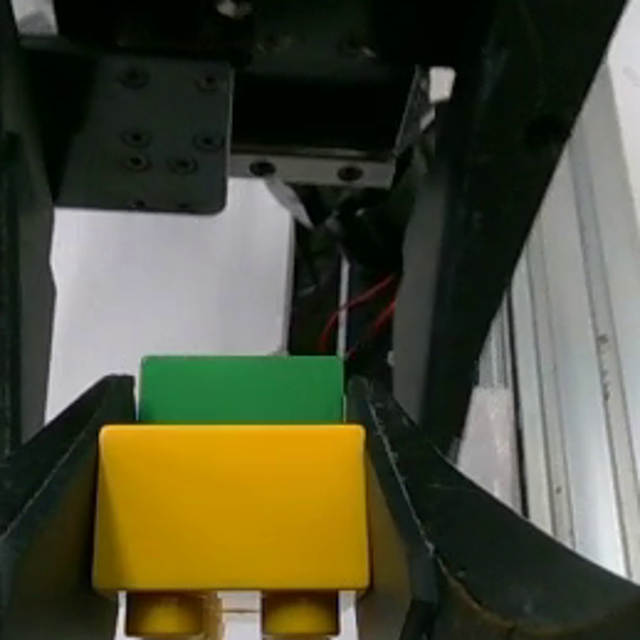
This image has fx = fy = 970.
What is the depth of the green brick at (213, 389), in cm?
13.9
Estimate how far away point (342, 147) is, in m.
0.214
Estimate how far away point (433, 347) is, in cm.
17.2
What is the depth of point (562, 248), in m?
0.498
